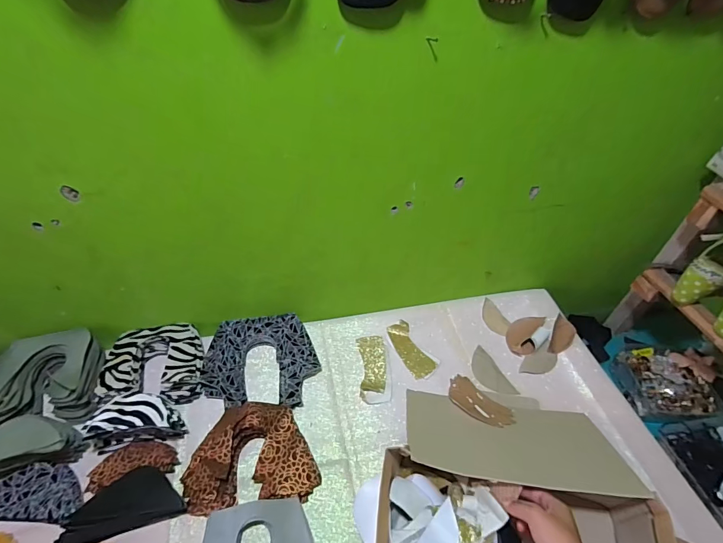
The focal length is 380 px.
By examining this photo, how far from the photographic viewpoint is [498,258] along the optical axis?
78.2 cm

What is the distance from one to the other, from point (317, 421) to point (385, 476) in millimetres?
185

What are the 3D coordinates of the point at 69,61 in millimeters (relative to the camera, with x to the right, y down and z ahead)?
(-315, -226, 407)

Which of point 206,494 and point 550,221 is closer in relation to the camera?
point 206,494

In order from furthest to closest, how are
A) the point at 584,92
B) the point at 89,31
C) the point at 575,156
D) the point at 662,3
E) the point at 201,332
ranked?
the point at 201,332
the point at 575,156
the point at 584,92
the point at 662,3
the point at 89,31

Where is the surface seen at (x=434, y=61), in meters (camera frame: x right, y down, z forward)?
(0.093, -0.267, 0.480)

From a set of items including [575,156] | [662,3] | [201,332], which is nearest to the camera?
[662,3]

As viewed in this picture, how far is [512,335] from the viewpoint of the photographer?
77.3cm

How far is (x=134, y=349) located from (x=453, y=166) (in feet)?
2.11

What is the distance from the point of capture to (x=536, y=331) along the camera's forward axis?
2.519ft

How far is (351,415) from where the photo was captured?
0.65 m

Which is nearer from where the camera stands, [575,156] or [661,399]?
[575,156]

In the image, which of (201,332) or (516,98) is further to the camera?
(201,332)

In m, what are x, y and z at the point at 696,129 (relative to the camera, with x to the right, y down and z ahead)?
(0.590, -0.250, 0.663)

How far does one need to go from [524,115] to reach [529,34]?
115 millimetres

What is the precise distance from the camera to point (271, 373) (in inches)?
28.01

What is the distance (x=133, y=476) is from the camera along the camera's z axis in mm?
554

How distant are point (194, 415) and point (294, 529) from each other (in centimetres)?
25.5

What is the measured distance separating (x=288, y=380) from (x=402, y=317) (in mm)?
273

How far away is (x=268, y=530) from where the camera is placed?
52.8cm

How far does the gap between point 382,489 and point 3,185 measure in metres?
0.62

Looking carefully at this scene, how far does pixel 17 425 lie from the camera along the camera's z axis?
1.738ft

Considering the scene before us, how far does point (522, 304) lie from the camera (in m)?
0.83
